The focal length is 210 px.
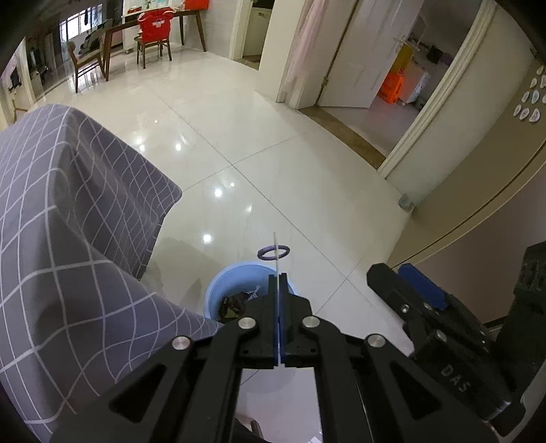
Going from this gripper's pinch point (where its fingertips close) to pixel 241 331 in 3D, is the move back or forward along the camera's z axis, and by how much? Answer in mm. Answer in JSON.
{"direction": "back", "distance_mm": 58}

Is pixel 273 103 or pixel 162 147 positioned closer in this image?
pixel 162 147

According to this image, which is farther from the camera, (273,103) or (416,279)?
(273,103)

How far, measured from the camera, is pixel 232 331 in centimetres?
7.2

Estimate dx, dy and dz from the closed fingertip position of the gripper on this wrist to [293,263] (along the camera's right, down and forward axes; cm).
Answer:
(7.4, 10.9, 70.1)

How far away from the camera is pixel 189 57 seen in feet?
6.004

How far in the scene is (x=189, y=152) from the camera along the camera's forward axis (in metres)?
1.002

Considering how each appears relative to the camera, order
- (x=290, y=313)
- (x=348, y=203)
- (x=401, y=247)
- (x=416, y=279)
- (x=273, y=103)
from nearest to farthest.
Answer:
(x=290, y=313) → (x=416, y=279) → (x=401, y=247) → (x=348, y=203) → (x=273, y=103)

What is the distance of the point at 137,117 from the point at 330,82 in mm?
1483

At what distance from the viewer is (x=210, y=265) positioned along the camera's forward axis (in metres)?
0.753

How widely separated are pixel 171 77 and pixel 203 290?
199.8 centimetres

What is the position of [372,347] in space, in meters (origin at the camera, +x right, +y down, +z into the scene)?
(0.035, 0.043, 0.060)

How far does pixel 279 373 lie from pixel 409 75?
343.5 centimetres

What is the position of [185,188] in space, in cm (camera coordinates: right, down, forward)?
(-41.3, -18.0, 89.1)

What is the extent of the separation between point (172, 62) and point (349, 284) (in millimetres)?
2849

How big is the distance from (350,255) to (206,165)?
2.680 ft

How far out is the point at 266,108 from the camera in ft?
4.491

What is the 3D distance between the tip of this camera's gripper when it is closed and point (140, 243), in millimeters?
328

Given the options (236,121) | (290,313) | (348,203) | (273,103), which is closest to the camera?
(290,313)

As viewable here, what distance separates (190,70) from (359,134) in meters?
1.780

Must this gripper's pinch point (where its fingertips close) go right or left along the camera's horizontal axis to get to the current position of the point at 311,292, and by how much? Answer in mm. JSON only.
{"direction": "right", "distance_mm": 141}

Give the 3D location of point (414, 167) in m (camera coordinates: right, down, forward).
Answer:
(0.853, -0.369, 1.042)

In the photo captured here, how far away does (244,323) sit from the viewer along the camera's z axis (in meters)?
0.077

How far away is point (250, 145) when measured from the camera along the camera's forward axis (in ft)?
3.667

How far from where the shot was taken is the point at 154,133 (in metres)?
1.028

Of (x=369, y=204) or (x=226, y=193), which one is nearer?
(x=226, y=193)

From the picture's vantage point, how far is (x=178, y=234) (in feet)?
2.560
